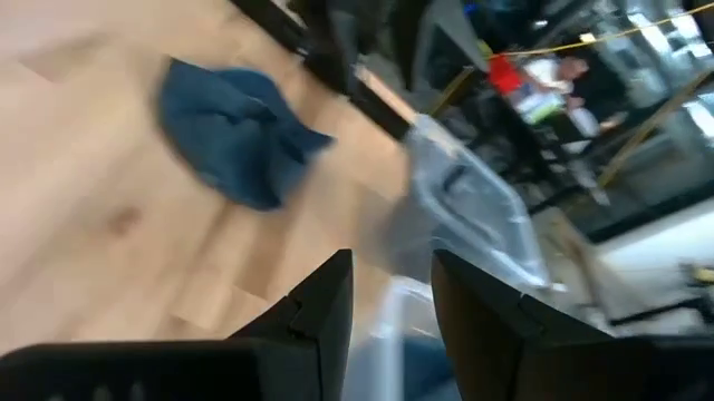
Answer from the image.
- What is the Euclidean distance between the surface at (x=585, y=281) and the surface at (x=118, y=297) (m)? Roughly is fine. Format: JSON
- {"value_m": 4.74}
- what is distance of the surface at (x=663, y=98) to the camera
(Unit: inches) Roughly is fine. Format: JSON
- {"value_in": 145}
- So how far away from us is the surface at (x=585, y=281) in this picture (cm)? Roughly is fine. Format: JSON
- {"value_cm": 407}
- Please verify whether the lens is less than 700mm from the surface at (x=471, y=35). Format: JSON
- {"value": false}
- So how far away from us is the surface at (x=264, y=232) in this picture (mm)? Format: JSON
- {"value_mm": 406}
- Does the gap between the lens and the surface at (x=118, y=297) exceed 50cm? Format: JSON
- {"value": false}
